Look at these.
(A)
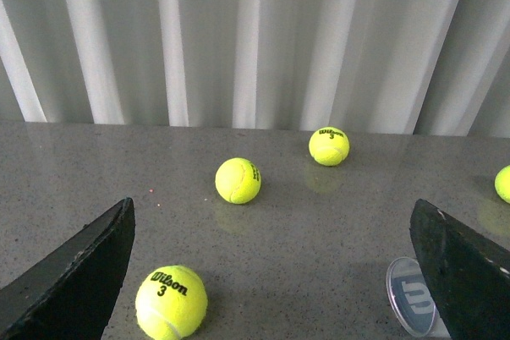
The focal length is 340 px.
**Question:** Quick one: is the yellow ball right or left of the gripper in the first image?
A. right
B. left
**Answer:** B. left

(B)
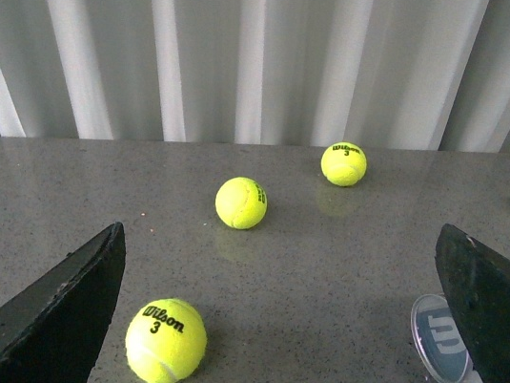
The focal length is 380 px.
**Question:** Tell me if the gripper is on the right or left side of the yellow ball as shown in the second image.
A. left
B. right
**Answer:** B. right

